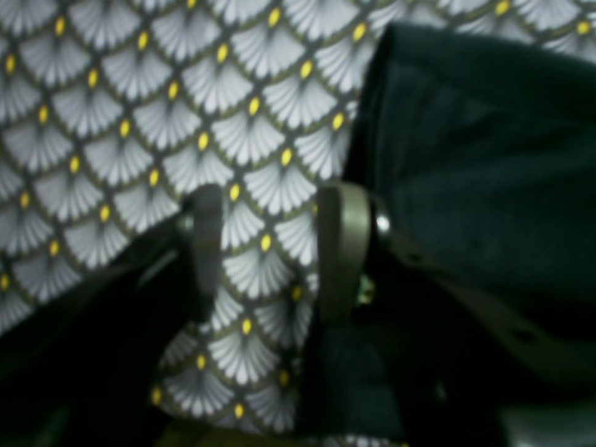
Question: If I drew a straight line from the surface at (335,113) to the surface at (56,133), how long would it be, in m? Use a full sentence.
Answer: Measured in 3D, the distance from the surface at (335,113) to the surface at (56,133) is 0.129m.

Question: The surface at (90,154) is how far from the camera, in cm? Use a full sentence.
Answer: The surface at (90,154) sits 14.9cm from the camera.

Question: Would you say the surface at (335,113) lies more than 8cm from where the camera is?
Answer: Yep.

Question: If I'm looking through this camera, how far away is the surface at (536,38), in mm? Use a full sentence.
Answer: The distance between the lens and the surface at (536,38) is 154mm.

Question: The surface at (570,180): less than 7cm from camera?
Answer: Nope.

